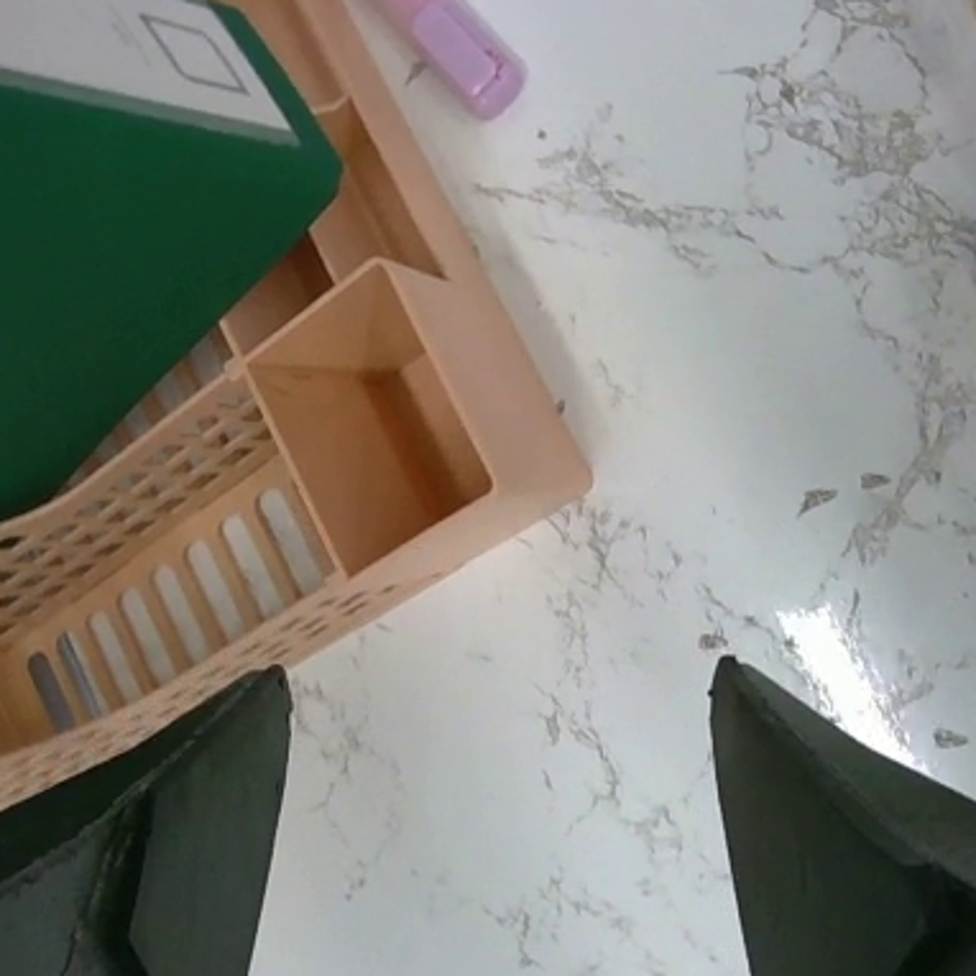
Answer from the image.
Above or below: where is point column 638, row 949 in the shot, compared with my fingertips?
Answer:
Below
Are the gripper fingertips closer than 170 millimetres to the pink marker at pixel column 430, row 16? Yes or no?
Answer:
No
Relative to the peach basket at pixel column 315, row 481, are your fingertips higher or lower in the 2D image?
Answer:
Lower
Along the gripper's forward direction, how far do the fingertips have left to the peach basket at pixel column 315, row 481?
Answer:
153 millimetres
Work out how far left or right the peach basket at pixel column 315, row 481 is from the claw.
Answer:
Left by 62 millimetres
